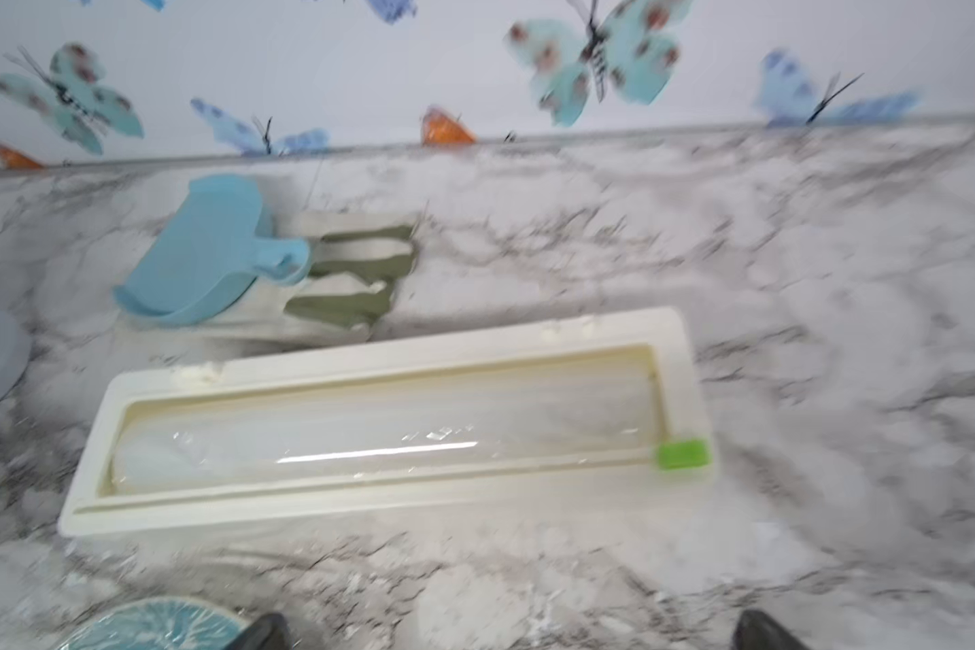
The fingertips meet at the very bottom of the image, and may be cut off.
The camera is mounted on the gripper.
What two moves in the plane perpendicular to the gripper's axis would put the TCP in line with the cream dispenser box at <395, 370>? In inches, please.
2.3 in to the left, 0.8 in down.

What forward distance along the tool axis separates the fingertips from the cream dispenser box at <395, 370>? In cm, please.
16.6 cm.

